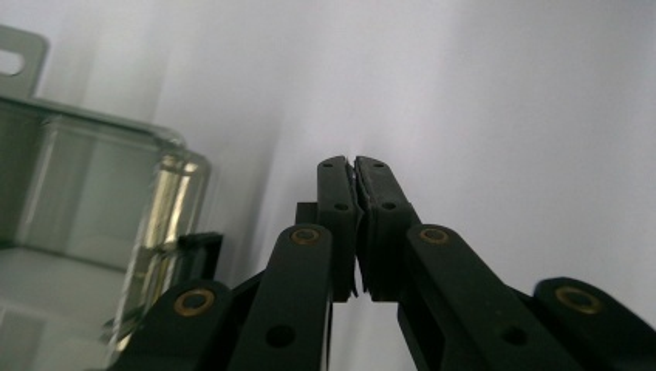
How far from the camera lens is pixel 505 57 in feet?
0.413

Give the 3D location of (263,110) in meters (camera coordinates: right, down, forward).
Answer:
(-0.024, -0.028, 0.124)

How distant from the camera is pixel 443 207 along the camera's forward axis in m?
0.123

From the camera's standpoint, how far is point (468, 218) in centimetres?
12.3

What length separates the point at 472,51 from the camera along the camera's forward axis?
0.126 metres

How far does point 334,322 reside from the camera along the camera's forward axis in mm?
121

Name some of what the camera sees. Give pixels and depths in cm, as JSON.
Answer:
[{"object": "box wall", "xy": [92, 192], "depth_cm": 12.2}]

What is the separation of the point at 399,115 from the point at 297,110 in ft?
0.124

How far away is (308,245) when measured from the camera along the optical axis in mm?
69

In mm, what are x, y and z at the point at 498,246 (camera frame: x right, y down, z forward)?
(63, 22, 123)

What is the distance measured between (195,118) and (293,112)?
0.036 meters

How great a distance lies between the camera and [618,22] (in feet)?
0.416

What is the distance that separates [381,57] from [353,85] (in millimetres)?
15

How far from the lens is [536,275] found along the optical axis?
0.401 ft

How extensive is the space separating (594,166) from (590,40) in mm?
48
